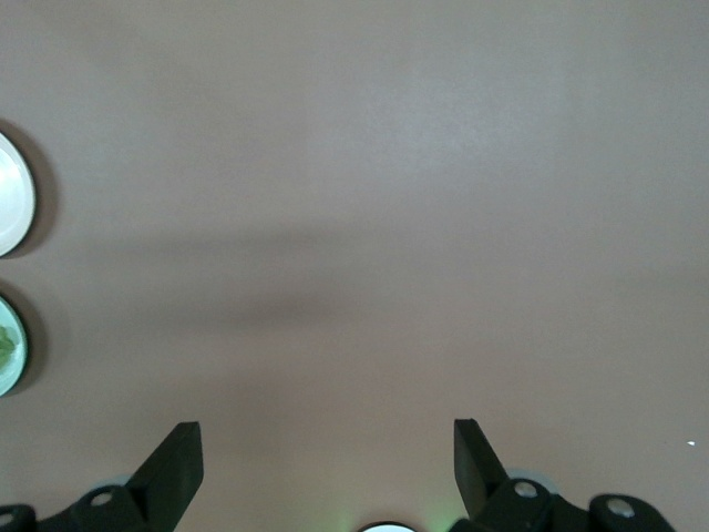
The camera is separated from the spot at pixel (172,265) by 60.3 cm.
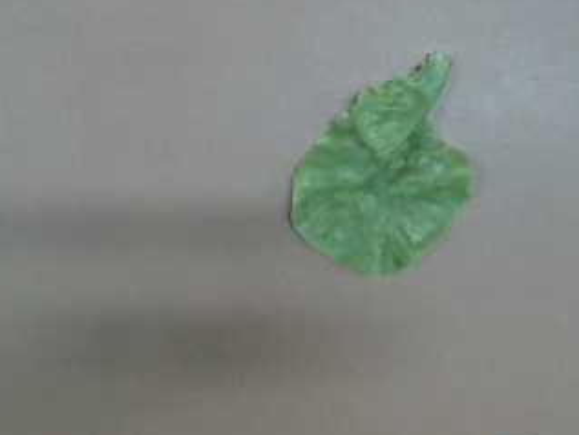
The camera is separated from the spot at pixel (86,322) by 47.6 cm.
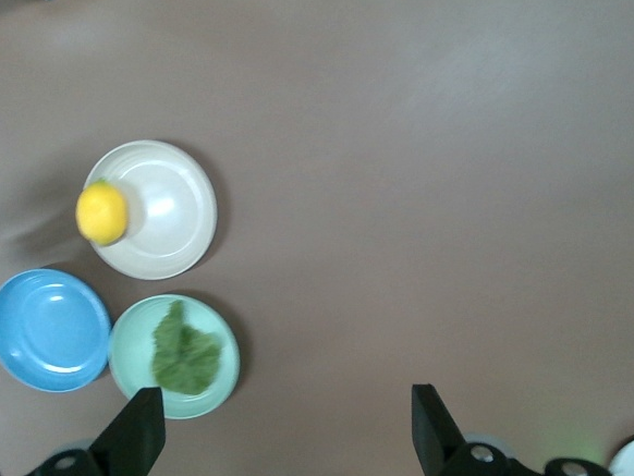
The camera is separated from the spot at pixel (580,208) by 56.7 cm.
